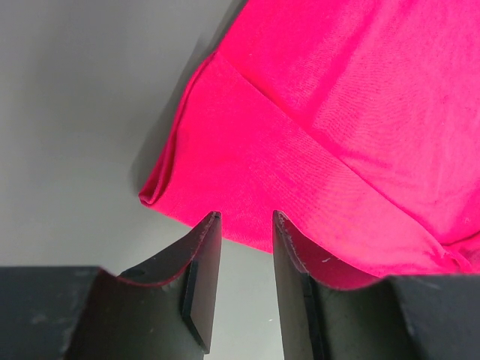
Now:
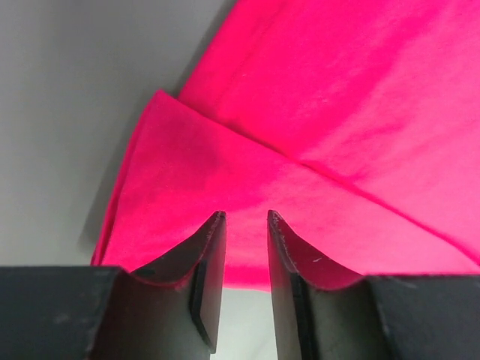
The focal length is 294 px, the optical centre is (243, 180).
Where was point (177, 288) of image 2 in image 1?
on the gripper
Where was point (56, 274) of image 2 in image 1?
on the gripper
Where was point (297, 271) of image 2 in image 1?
on the gripper
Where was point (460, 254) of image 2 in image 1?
hidden
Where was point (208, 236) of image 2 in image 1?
on the gripper
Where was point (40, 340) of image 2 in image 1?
on the gripper
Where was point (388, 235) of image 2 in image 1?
hidden
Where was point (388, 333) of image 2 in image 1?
on the gripper
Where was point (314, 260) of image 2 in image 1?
on the gripper
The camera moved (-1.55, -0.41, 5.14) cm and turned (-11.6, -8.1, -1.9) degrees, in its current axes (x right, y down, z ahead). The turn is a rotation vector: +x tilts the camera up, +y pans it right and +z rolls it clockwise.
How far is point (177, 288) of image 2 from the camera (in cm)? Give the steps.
Same point in image 1: it moves with the camera, so can't triangulate
Estimated depth ≈ 5.1 cm
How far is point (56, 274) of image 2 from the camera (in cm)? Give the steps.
Same point in image 1: it moves with the camera, so can't triangulate
Estimated depth ≈ 3.4 cm
